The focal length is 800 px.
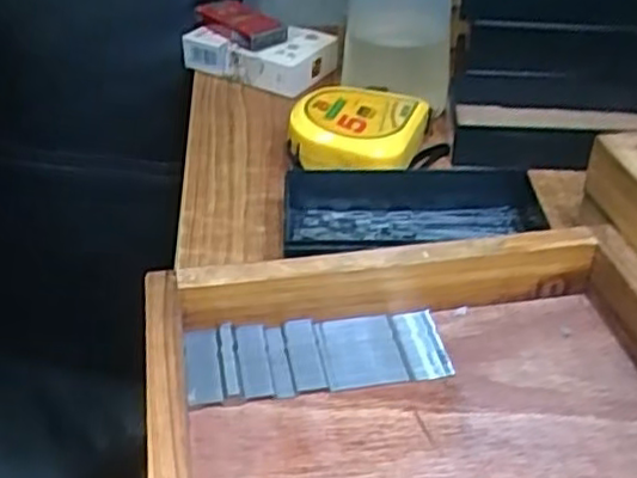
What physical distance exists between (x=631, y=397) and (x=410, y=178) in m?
0.153

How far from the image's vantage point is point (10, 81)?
0.814 m

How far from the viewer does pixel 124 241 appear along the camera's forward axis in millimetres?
854

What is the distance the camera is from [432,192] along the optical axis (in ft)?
1.341

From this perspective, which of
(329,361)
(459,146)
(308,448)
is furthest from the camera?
(459,146)

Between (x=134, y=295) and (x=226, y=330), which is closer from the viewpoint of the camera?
(x=226, y=330)

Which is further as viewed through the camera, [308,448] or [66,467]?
[66,467]

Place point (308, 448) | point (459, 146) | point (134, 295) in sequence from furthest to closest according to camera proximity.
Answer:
1. point (134, 295)
2. point (459, 146)
3. point (308, 448)

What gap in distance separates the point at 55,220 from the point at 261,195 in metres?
0.491

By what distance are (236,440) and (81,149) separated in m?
0.541

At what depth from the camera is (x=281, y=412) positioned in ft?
0.978

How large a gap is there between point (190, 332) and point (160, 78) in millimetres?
459

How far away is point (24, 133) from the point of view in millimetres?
781

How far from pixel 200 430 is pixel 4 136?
0.583 meters

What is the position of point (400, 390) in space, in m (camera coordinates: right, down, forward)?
(0.032, 0.058, 0.307)

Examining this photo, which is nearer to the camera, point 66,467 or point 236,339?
point 236,339

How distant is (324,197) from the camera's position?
1.330 ft

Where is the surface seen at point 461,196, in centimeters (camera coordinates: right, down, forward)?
(7.3, -2.2, 40.7)

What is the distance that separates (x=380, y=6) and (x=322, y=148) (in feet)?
0.326

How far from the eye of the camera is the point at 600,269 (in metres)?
0.340

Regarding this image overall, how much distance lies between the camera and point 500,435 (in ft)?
0.955

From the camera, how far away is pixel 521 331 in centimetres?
33.6

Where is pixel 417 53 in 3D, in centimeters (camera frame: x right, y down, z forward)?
(5.9, -11.0, 47.4)
